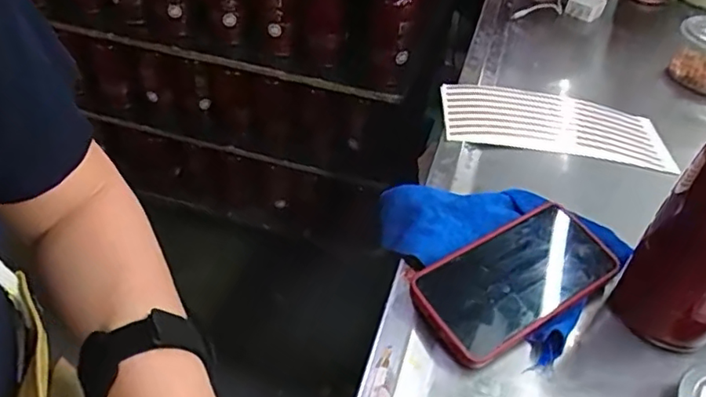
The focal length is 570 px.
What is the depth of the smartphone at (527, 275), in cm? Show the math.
Edges: (433, 331), (586, 227)
Real size across the view ≈ 14.6 cm
Apparent size = √((586 - 433)² + (331 - 227)²) = 185 px
Depth = focal length × real size / apparent size = 570 × 14.6 / 185 = 45.0 cm
